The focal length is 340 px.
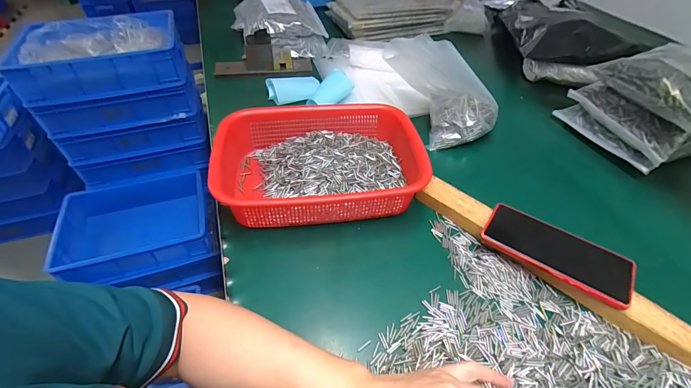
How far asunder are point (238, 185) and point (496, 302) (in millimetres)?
386

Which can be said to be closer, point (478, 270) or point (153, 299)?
point (153, 299)

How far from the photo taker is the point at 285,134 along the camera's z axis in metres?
0.570

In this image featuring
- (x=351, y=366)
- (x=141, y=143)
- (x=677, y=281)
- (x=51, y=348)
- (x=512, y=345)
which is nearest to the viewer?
(x=51, y=348)

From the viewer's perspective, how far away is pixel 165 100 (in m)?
1.004

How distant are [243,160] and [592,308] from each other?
506 mm

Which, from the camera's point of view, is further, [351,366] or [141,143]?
[141,143]

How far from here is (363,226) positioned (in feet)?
1.569

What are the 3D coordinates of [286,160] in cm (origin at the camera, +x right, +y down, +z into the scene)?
(-9.1, -5.2, 53.5)

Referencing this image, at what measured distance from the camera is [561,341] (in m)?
0.367

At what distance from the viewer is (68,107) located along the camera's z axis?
927 millimetres

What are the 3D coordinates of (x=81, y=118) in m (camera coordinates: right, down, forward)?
(-0.735, -0.212, 0.956)

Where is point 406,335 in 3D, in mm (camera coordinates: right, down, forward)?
(66, 154, 372)

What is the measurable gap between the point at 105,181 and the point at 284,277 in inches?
38.74

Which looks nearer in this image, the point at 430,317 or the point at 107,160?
the point at 430,317

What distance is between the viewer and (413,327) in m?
0.378

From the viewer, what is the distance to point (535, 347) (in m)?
0.363

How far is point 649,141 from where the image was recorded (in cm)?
52.6

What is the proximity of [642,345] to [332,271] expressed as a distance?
345mm

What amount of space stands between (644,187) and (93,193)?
4.589ft

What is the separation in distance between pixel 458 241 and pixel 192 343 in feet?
1.096

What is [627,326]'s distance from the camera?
37.4cm

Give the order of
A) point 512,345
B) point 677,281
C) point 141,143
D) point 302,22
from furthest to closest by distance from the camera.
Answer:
point 141,143, point 302,22, point 677,281, point 512,345
